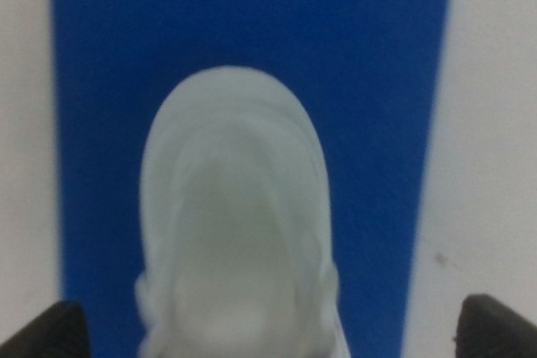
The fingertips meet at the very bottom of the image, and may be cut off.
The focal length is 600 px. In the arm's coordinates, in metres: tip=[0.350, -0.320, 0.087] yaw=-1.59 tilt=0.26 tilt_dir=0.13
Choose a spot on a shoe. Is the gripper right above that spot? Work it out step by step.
Shoe: pixel (238, 262)
Going straight down, the gripper lands at: (276, 286)
Gap right in the picture ≈ -0.010 m
Gap up in the picture ≈ 0.007 m
Picture right, in the arm's axes = (cos(yaw), sin(yaw)) = (cos(-1.59), sin(-1.59)) = (-0.019, -1.000)
Picture up, in the arm's axes = (-sin(yaw), cos(yaw)) = (1.000, -0.019)
Move = gap right × picture right + gap up × picture up = -0.010 × (-0.019, -1.000) + 0.007 × (1.000, -0.019) = (0.007, 0.010) m
New position = tip + move = (0.350, -0.320) + (0.007, 0.010) = (0.357, -0.310) m
Distance to move = √(0.007² + 0.010²) = 0.012 m
Lined up (within 0.02 m)? 0.012 < 0.02, so yes
